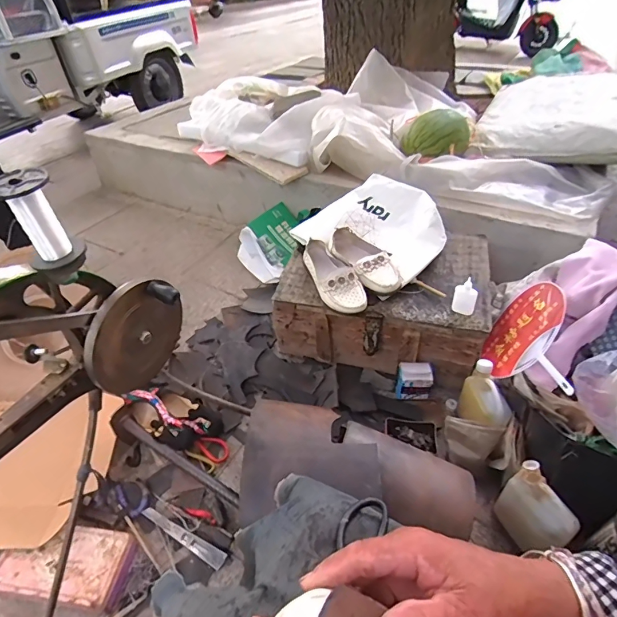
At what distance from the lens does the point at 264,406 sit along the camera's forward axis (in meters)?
0.805

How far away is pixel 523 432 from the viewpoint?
0.738 m

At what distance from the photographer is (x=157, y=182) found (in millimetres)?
1660

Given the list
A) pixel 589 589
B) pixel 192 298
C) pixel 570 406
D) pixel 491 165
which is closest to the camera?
pixel 589 589

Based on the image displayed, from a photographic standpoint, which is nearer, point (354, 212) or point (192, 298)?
point (354, 212)

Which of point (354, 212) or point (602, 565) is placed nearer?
point (602, 565)

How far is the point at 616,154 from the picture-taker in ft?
2.812

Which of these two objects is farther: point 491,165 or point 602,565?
point 491,165

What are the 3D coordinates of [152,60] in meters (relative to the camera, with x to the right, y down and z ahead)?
(-0.790, -1.256, 2.086)

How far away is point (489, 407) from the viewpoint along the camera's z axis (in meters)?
0.798

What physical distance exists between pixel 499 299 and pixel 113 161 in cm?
154.0

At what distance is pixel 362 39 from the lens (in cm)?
139.1

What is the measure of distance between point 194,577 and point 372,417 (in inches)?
18.71

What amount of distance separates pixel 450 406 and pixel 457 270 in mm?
313

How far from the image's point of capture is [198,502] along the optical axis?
2.757 ft

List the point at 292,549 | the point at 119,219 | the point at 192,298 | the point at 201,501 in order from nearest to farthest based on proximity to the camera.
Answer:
1. the point at 292,549
2. the point at 201,501
3. the point at 192,298
4. the point at 119,219

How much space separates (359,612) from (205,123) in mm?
1444

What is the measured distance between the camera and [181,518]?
818 mm

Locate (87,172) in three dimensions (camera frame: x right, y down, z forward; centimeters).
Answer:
(-116.9, -71.8, 217.7)

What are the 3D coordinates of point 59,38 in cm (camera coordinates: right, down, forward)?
(-105.8, -114.5, 174.8)

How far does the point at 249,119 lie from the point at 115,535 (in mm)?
1163

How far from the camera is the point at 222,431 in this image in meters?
0.950

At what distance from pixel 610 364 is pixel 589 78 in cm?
69.2
